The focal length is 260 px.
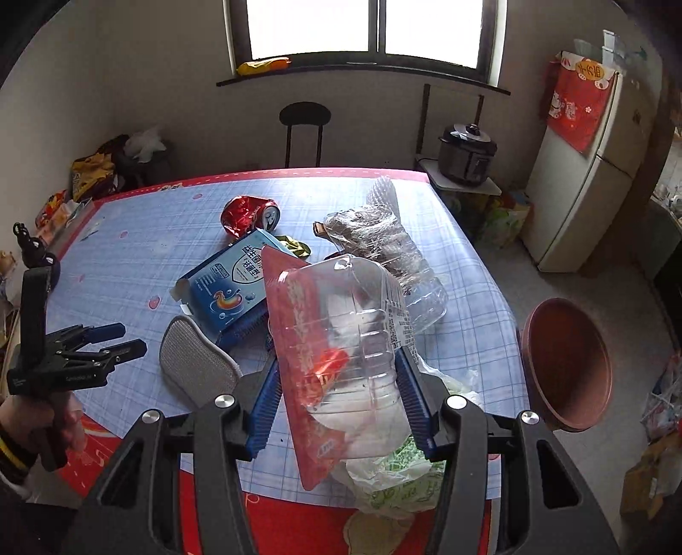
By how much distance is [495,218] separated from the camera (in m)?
1.310

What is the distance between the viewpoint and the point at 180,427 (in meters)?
0.063

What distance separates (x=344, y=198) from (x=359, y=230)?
0.227 metres

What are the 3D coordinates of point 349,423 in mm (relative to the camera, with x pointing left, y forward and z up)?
(-5, 107, -63)

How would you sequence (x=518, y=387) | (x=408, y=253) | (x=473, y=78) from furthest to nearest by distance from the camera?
(x=473, y=78) > (x=408, y=253) > (x=518, y=387)

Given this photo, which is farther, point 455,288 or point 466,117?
point 466,117

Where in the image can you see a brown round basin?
(567,363)

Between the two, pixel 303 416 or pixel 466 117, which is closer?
pixel 303 416

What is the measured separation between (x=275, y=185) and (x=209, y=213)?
162 mm

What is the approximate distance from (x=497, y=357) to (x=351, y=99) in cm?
131.3

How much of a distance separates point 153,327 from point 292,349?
1.174ft

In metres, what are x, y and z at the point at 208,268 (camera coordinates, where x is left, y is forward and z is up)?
(0.188, 0.344, 0.022)

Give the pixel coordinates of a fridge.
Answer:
(584,179)

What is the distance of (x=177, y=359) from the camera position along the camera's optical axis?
0.276 m

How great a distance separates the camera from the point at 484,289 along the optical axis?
0.326 metres

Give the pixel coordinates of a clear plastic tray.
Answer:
(405, 265)

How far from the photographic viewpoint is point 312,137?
1244mm

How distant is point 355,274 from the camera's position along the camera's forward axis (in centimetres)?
12.2

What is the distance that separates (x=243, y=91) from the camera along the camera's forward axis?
0.980 metres

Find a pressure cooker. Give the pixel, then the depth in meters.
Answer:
(467, 154), 0.969 meters

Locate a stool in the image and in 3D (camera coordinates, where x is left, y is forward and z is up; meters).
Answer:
(304, 114), at (0.154, 0.985, 0.753)

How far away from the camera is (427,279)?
0.320 meters
